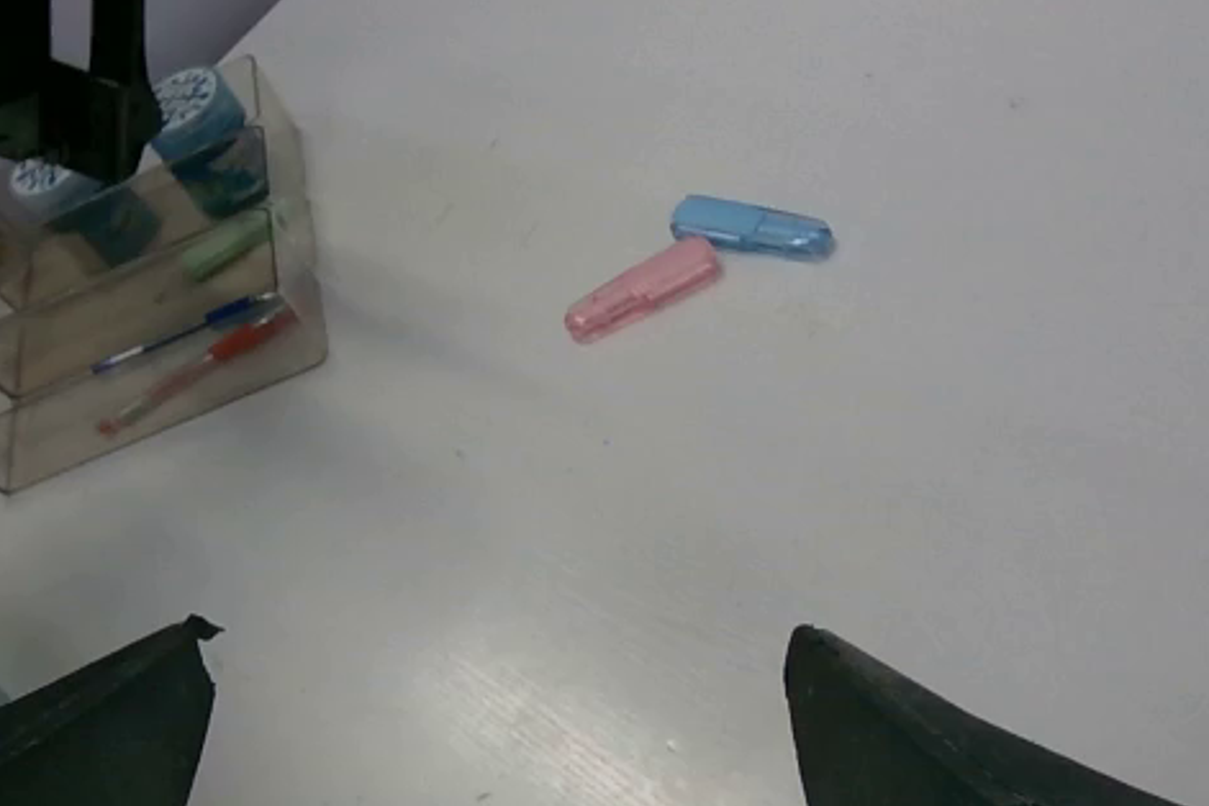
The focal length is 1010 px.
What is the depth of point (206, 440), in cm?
58.3
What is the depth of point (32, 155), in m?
0.474
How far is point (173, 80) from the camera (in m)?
0.651
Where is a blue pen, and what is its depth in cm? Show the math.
Position in the image: (735, 227)
Edges: (673, 214), (832, 245)
Apparent size = sqrt((832 - 673)^2 + (245 - 214)^2) = 162 px
Actual size ≈ 8.5 cm
Distance = focal length * actual size / apparent size = 1010 * 8.5 / 162 = 53.0 cm
